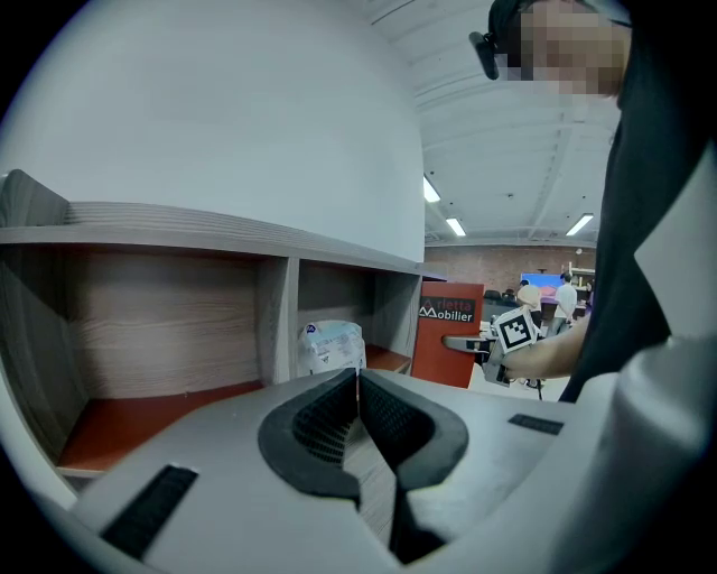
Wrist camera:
Calculate the distance from the packet at (332, 346) to the book at (436, 357). -> Roughly 0.266 m.
Depth to the packet at (332, 346), please. -> Roughly 0.278 m.
How far is pixel (433, 220) away from pixel (252, 150)? -> Roughly 4.669 m.
